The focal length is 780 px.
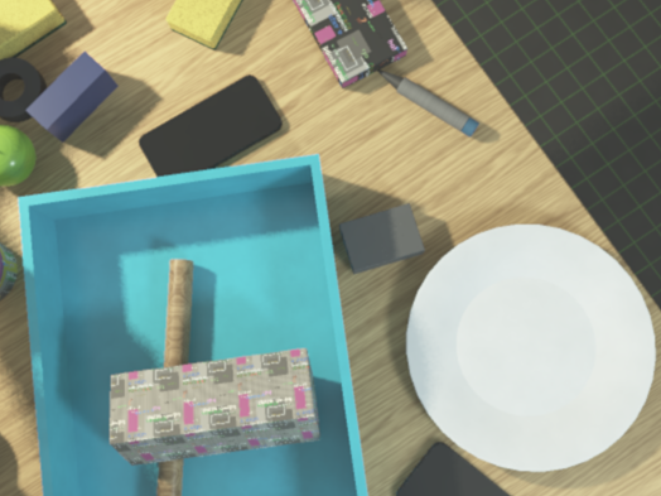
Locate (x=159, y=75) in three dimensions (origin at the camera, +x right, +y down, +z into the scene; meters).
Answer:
(-0.189, -0.190, 0.862)

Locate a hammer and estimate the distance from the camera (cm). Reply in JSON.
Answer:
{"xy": [170, 471], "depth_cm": 76.7}

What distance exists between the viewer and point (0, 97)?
2.783ft

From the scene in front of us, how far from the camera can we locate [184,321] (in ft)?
2.603

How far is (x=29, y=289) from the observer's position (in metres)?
0.751

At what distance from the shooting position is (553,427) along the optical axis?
787mm

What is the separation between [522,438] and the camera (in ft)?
2.569

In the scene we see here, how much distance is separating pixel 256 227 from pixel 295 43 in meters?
0.210

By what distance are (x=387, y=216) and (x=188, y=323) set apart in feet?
0.760

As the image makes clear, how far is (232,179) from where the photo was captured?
780 mm

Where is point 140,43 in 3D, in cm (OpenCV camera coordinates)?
(-21.1, -22.7, 86.8)

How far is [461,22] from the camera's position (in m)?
1.856

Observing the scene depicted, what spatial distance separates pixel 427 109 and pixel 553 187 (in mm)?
156

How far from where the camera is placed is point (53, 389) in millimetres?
761
